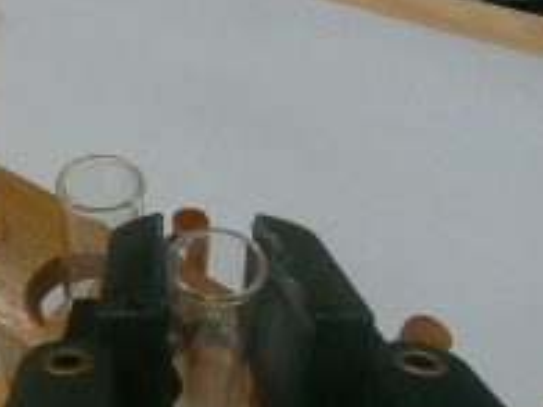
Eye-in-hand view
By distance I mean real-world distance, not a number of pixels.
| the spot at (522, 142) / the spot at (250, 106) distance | 13 cm |
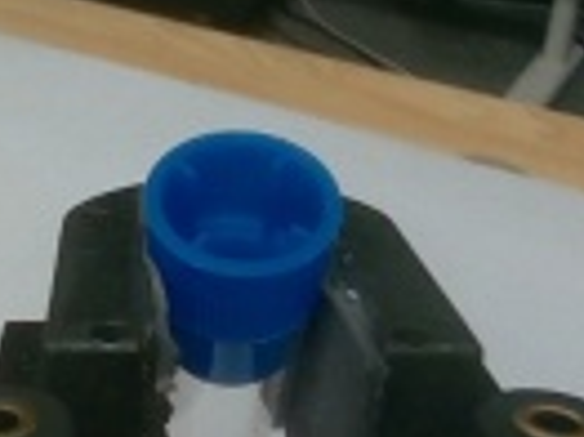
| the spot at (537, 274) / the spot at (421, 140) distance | 13 cm |
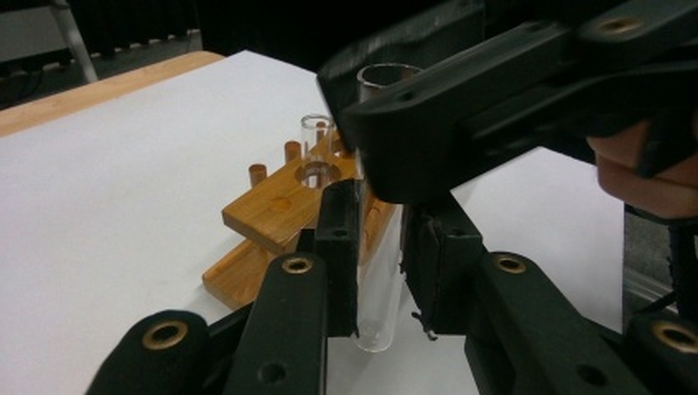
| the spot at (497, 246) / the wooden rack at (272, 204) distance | 19 cm |
